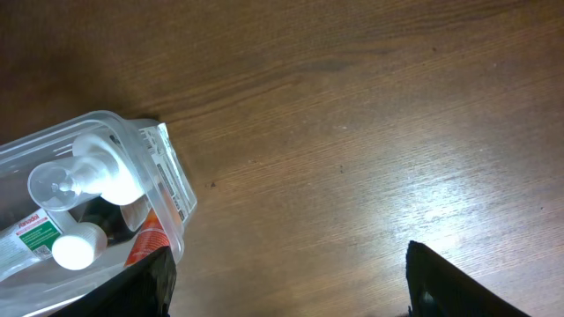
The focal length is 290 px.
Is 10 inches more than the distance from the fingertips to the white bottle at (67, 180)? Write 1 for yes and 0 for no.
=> 1
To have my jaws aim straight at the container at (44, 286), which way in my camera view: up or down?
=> down
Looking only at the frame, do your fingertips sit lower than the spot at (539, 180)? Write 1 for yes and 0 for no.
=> 1
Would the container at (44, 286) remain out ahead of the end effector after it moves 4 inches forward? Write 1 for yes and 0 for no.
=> 1
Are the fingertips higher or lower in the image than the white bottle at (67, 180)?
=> lower
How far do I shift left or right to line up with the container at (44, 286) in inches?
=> left by 10.3
